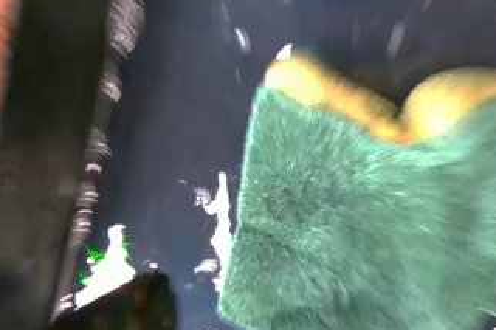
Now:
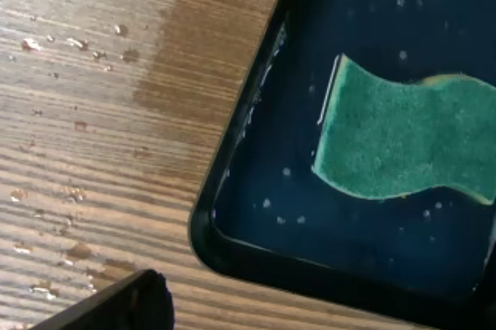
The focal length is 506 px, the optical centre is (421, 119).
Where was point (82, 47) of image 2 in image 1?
out of view
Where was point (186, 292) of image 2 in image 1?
out of view
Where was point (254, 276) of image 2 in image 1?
out of view
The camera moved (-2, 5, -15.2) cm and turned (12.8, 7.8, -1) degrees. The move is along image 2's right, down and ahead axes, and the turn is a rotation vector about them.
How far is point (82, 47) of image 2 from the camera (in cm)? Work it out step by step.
Match in image 1: out of view, so can't triangulate
Estimated depth ≈ 25.2 cm
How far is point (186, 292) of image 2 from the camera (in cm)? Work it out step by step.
Match in image 1: out of view, so can't triangulate
Estimated depth ≈ 27.3 cm
